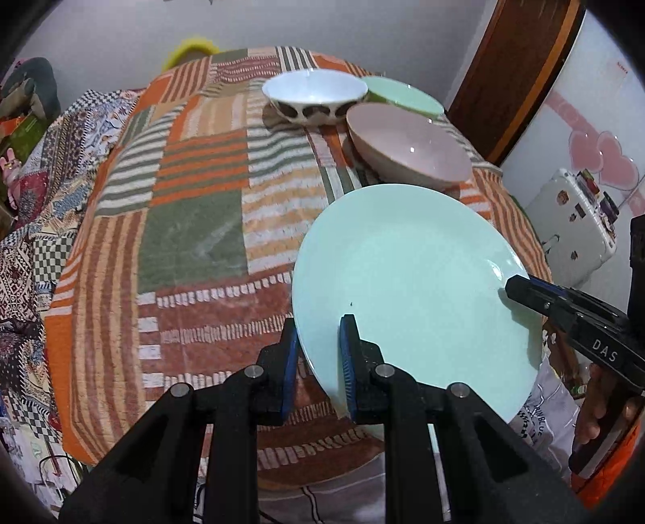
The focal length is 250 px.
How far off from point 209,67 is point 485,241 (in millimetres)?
772

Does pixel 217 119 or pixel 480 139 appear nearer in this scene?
pixel 217 119

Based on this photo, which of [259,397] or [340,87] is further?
[340,87]

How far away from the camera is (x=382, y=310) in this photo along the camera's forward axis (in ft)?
0.47

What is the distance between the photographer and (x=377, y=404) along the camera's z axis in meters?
0.07

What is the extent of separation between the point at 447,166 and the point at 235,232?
25.4 cm

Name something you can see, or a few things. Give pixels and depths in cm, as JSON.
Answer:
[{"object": "patchwork orange-striped cloth", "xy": [182, 226], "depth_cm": 21.2}]

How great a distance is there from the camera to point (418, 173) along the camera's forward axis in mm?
207

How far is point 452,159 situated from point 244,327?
0.30 meters

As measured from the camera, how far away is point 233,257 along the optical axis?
20.5 cm

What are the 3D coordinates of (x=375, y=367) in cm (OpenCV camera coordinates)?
(1.8, 3.7, 7.8)

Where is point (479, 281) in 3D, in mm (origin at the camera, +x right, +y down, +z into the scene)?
(123, 17, 167)

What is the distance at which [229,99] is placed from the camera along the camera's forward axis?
33.4 cm

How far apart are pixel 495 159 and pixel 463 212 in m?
1.33

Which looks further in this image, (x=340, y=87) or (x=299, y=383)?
(x=340, y=87)

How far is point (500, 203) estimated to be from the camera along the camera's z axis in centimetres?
28.8

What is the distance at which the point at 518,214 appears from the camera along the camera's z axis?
30.1 centimetres

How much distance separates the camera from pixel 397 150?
0.29m
